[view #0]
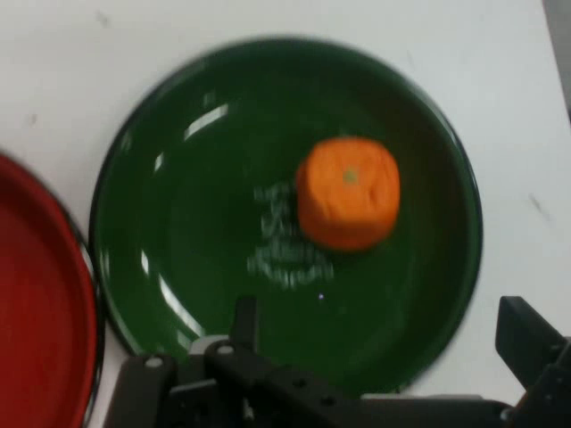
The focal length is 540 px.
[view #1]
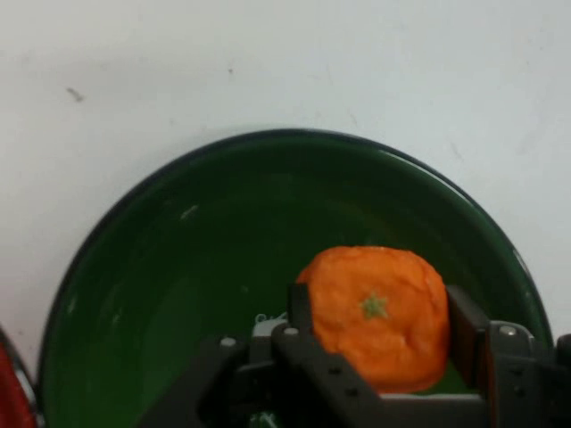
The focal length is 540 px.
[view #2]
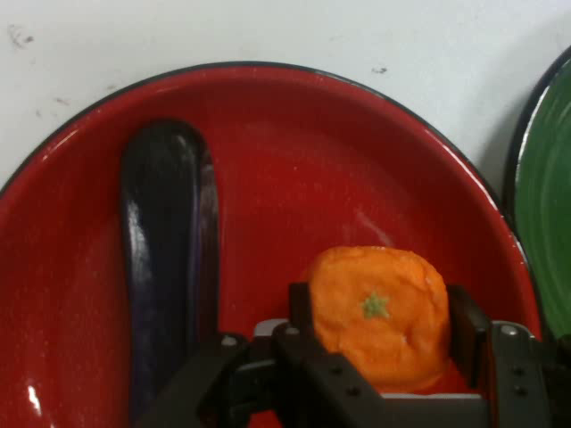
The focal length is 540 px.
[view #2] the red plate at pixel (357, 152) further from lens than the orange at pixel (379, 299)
yes
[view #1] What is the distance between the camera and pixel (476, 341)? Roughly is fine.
About 146 millimeters from the camera.
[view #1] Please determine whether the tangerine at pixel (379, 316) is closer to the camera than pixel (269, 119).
yes
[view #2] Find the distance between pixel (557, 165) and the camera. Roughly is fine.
Somewhere near 256 millimeters.
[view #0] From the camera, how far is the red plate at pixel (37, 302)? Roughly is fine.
I'd estimate 321 millimeters.
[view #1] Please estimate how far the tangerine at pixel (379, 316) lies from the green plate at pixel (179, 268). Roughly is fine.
Around 132 millimeters.
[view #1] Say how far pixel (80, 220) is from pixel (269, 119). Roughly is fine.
Around 112 millimeters, point to point.
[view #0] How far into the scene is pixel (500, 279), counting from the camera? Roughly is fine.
Around 336 millimeters.
